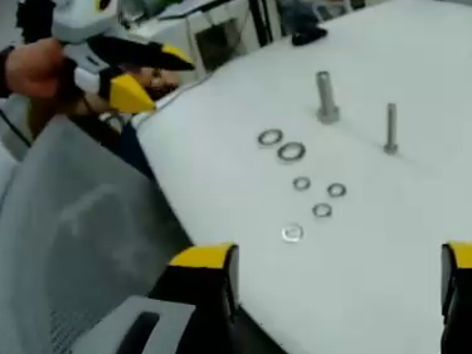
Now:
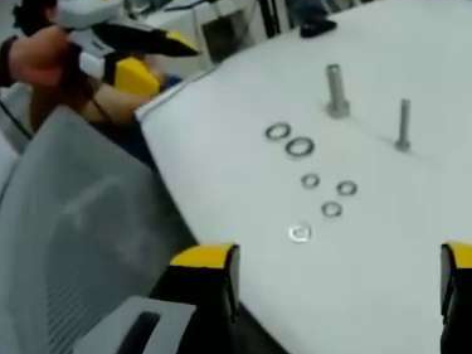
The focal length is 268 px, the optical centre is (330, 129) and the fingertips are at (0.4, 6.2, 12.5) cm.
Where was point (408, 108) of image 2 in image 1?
[394, 112]
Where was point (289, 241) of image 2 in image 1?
[282, 241]
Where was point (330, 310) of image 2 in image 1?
[323, 308]
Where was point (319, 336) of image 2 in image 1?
[313, 334]
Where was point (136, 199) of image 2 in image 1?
[133, 207]
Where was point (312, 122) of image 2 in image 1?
[303, 128]
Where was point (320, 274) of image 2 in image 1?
[312, 273]
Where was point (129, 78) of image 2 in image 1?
[123, 95]
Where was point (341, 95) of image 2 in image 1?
[331, 100]
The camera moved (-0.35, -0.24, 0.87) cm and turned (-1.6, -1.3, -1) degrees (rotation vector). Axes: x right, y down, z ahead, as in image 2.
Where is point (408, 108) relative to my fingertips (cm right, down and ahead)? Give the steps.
Match in image 1: (394, 112)
Lens distortion: small
Corrected for the turn = (394, 112) rotated by (1.6, 1.3, 1) degrees = (401, 106)
Parallax in x = 401 - 408 = -7 px, too small to triangulate
Depth by eye ~ 25.8 cm
Right of the camera ~ 7.8 cm
Down from the camera ~ -2.0 cm
Offset = (right, down, depth) - fingertips = (7.8, -2.0, 25.8) - (0.4, 6.2, 12.5) = (7.4, -8.2, 13.3) cm
Between the fingers? no
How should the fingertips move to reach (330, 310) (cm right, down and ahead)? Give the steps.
Match in image 1: (323, 308)
Lens distortion: large, but it has little effect on this depth
Corrected for the turn = (323, 308) rotated by (1.6, 1.3, 1) degrees = (326, 297)
Parallax in y = 297 - 310 = -13 px
Pixels from centre = 297 - 129 = 168 px
Depth = (focal length * move down - pixels from centre * move ahead) / parallax = (268 * (-0.24) - 168 * 0.87) / (-13) = (-64.32 - 146.16) / (-13) = -210.48 / (-13) = 16.2 cm
Right of the camera ~ 0.0 cm
Down from the camera ~ 13.1 cm
Offset = (right, down, depth) - fingertips = (0.0, 13.1, 16.2) - (0.4, 6.2, 12.5) = (-0.4, 6.9, 3.7) cm
Between the fingers? no
